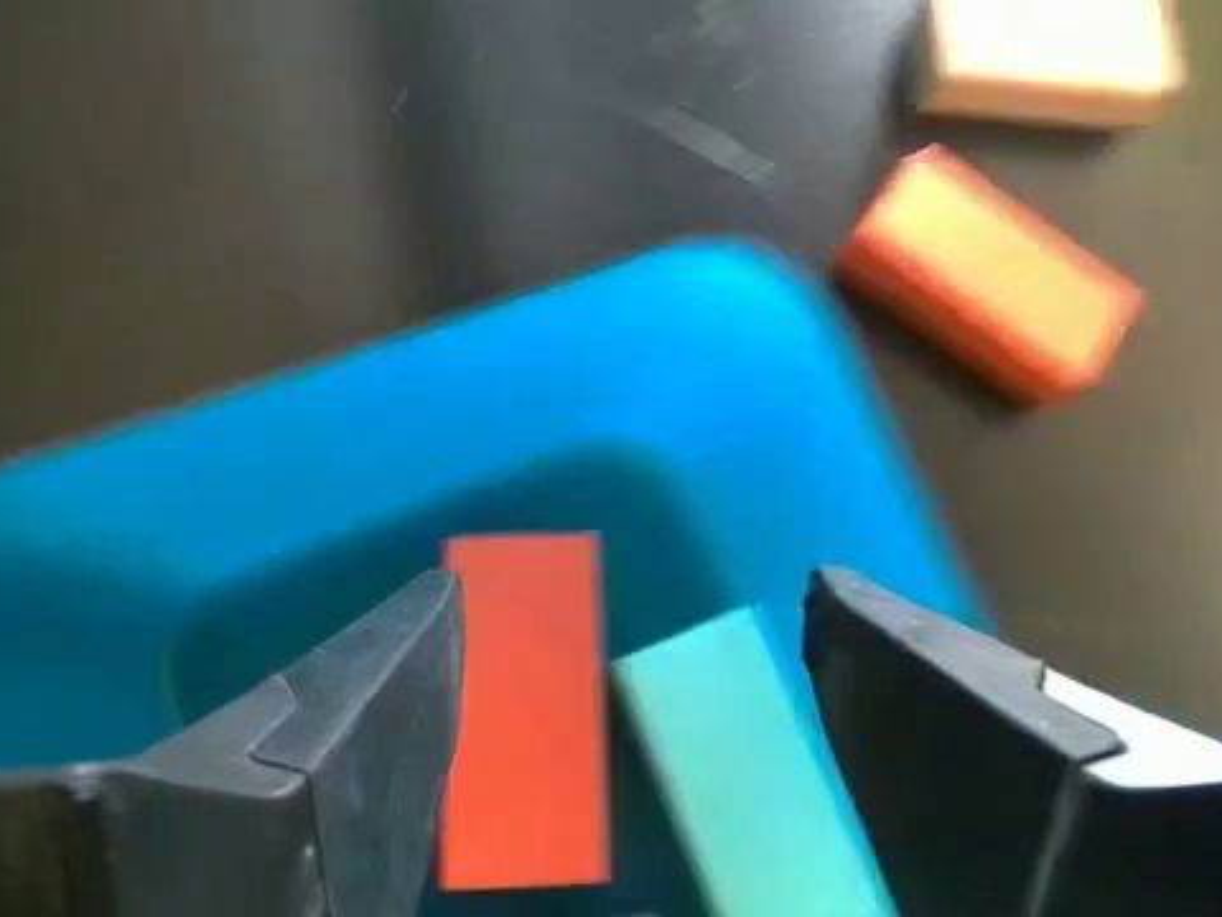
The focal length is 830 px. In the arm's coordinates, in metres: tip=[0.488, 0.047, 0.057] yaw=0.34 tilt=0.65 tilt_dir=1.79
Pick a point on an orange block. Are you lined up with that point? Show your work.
Orange block: at (983, 273)
Spot straight below the gripper: (609, 624)
Gap right in the image ≈ 0.083 m
Gap up in the image ≈ 0.076 m
Image right, in the arm's axes = (cos(yaw), sin(yaw)) = (cos(0.34), sin(0.34)) = (0.943, 0.333)
Image up, in the arm's axes = (-sin(yaw), cos(yaw)) = (-0.333, 0.943)
Move = gap right × image right + gap up × image up = 0.083 × (0.943, 0.333) + 0.076 × (-0.333, 0.943) = (0.053, 0.099) m
New position = tip + move = (0.488, 0.047) + (0.053, 0.099) = (0.541, 0.146) m
Distance to move = √(0.053² + 0.099²) = 0.112 m
Lined up (within 0.02 m)? 0.112 ≥ 0.02, so no
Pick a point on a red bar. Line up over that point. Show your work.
Red bar: at (520, 701)
Spot straight below the gripper: (609, 624)
Gap right in the image ≈ -0.015 m
Gap up in the image ≈ -0.013 m
Image right, in the arm's axes = (cos(yaw), sin(yaw)) = (cos(0.34), sin(0.34)) = (0.943, 0.333)
Image up, in the arm's axes = (-sin(yaw), cos(yaw)) = (-0.333, 0.943)
Move = gap right × image right + gap up × image up = -0.015 × (0.943, 0.333) + (-0.013) × (-0.333, 0.943) = (-0.010, -0.017) m
New position = tip + move = (0.488, 0.047) + (-0.010, -0.017) = (0.478, 0.030) m
Distance to move = √((-0.010)² + (-0.017)²) = 0.01972 m
Lined up to begin with (within 0.02 m)? 0.01972 < 0.02, so yes
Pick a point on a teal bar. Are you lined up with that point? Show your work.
Teal bar: at (734, 767)
Spot straight below the gripper: (609, 624)
Gap right in the image ≈ 0.022 m
Gap up in the image ≈ -0.024 m
Image right, in the arm's axes = (cos(yaw), sin(yaw)) = (cos(0.34), sin(0.34)) = (0.943, 0.333)
Image up, in the arm's axes = (-sin(yaw), cos(yaw)) = (-0.333, 0.943)
Move = gap right × image right + gap up × image up = 0.022 × (0.943, 0.333) + (-0.024) × (-0.333, 0.943) = (0.029, -0.015) m
New position = tip + move = (0.488, 0.047) + (0.029, -0.015) = (0.517, 0.032) m
Distance to move = √(0.029² + (-0.015)²) = 0.033 m
Lined up (within 0.02 m)? 0.033 ≥ 0.02, so no
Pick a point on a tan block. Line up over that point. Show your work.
Tan block: at (1057, 59)
Spot straight below the gripper: (609, 624)
Gap right in the image ≈ 0.110 m
Gap up in the image ≈ 0.134 m
Image right, in the arm's axes = (cos(yaw), sin(yaw)) = (cos(0.34), sin(0.34)) = (0.943, 0.333)
Image up, in the arm's axes = (-sin(yaw), cos(yaw)) = (-0.333, 0.943)
Move = gap right × image right + gap up × image up = 0.110 × (0.943, 0.333) + 0.134 × (-0.333, 0.943) = (0.059, 0.163) m
New position = tip + move = (0.488, 0.047) + (0.059, 0.163) = (0.547, 0.210) m
Distance to move = √(0.059² + 0.163²) = 0.173 m
Lined up to begin with (within 0.02 m)? 0.173 ≥ 0.02, so no
